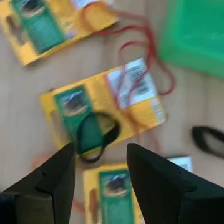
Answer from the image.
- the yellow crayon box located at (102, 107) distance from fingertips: 9.2 centimetres
